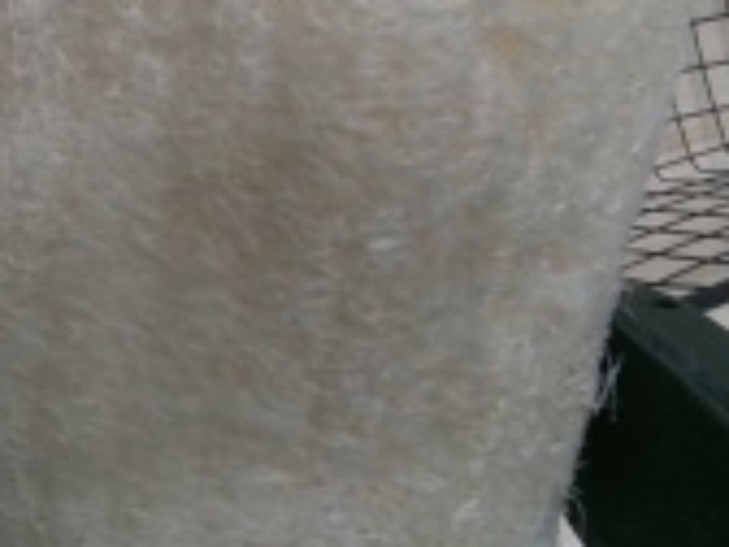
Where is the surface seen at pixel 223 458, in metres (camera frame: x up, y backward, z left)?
(-0.014, -0.069, 0.011)

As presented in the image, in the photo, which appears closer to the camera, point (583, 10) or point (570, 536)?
point (583, 10)

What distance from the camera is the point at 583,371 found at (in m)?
0.079

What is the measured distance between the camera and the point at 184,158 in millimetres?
63

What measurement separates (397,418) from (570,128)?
0.024 meters

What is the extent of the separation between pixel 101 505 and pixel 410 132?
0.036 m

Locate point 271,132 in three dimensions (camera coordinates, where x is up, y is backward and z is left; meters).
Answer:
(0.009, -0.062, 0.006)

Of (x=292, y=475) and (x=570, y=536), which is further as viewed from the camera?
(x=570, y=536)

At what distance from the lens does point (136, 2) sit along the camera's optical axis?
2.39 inches

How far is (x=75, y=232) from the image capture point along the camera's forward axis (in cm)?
6.5

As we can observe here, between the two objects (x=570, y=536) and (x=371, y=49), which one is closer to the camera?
(x=371, y=49)

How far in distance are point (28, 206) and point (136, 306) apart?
11 millimetres

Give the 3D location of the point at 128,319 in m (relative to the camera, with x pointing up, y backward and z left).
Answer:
(-0.003, -0.066, 0.017)

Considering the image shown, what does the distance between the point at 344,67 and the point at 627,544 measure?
0.178 ft

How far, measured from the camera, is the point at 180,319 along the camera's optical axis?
0.217ft

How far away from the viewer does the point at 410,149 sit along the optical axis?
6.4cm

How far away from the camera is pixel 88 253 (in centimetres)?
6.5

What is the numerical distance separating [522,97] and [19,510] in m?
0.049

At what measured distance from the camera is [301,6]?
0.197ft

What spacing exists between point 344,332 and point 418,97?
1.7cm

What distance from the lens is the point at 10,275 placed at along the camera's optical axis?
6.7 cm
